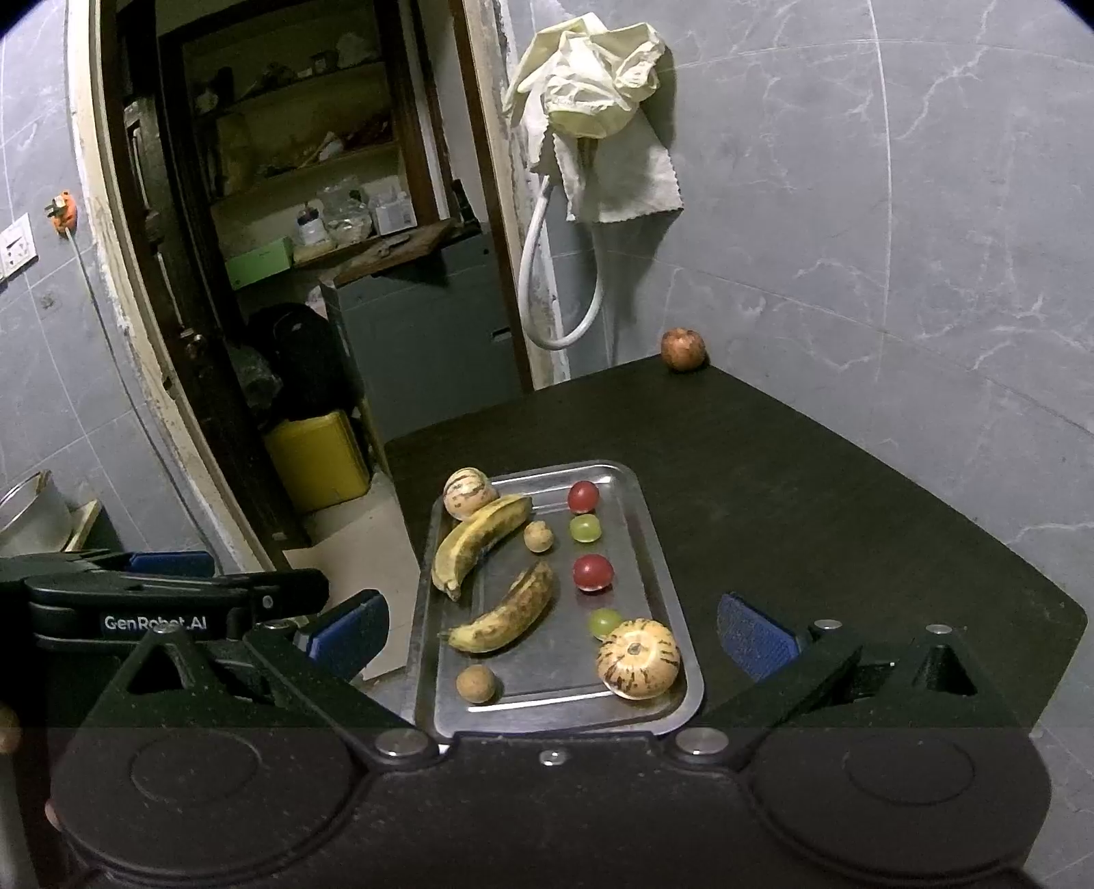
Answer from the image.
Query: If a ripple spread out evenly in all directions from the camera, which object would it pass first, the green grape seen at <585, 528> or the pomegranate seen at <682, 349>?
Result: the green grape
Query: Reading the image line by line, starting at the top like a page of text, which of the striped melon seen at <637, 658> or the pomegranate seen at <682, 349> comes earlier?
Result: the pomegranate
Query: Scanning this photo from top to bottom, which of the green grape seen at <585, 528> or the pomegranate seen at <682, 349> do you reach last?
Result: the green grape
